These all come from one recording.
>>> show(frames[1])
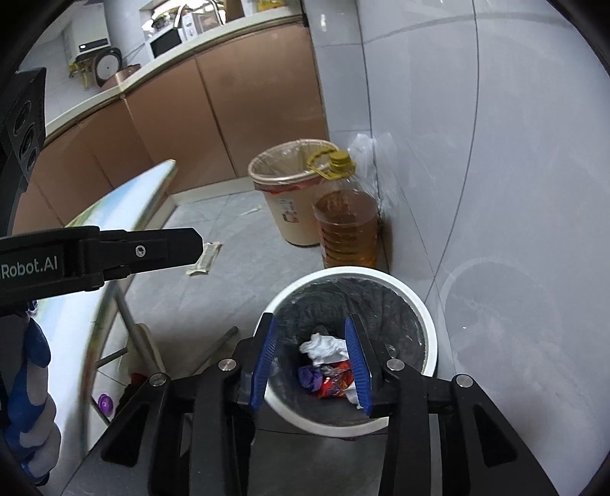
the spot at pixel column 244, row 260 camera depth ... 31 inches
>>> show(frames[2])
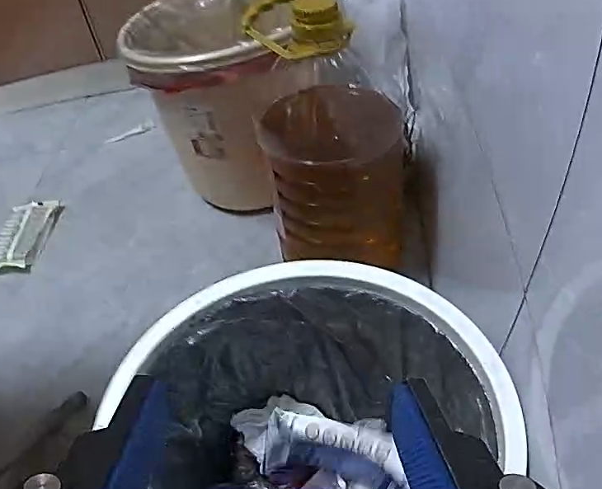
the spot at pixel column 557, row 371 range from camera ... 8 inches
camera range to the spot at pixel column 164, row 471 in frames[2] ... 12 inches
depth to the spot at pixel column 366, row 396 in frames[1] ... 3 inches
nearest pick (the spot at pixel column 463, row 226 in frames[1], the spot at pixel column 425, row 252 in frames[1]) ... The spot at pixel column 463, row 226 in frames[1]
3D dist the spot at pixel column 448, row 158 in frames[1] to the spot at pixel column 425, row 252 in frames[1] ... 6 inches
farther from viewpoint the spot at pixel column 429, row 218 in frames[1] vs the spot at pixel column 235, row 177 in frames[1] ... The spot at pixel column 235, row 177 in frames[1]
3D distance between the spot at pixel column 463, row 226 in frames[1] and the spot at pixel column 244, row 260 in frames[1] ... 28 inches
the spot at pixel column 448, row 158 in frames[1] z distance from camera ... 8 inches
